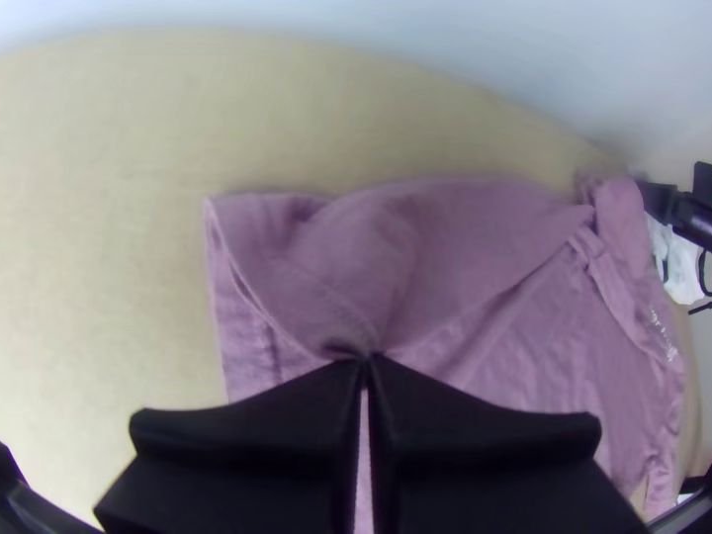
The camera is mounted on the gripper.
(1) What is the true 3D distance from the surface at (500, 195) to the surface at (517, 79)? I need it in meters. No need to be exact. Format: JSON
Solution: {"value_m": 0.33}
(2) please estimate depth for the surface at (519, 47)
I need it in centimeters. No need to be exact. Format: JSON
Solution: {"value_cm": 37}
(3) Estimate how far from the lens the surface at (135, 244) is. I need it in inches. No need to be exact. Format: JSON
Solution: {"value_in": 5}
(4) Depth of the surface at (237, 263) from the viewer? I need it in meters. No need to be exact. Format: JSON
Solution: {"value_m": 0.14}
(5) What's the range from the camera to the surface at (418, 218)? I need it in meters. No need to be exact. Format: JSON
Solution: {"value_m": 0.20}
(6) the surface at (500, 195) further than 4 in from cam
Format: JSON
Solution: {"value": true}
